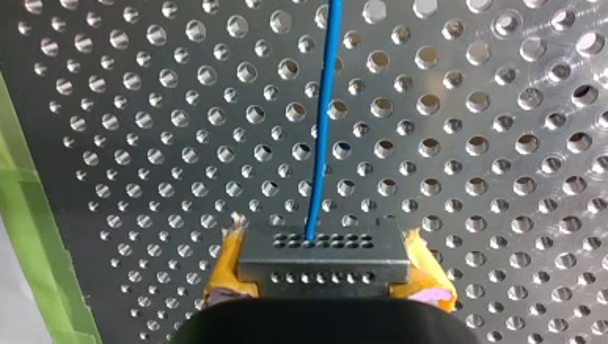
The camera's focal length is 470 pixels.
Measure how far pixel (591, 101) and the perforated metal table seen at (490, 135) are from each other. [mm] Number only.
40

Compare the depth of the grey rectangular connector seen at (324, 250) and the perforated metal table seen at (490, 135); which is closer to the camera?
grey rectangular connector

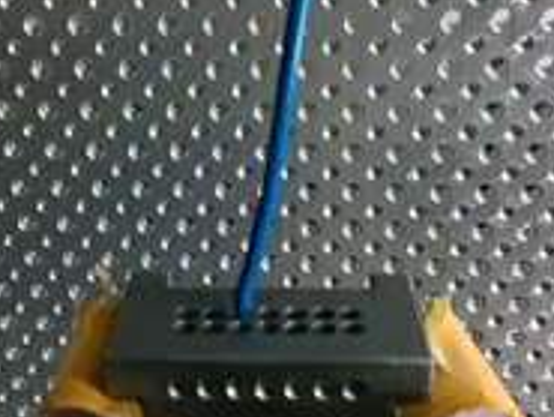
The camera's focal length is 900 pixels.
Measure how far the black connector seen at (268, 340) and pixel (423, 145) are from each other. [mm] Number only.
291

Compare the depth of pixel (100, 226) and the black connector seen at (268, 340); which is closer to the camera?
black connector seen at (268, 340)

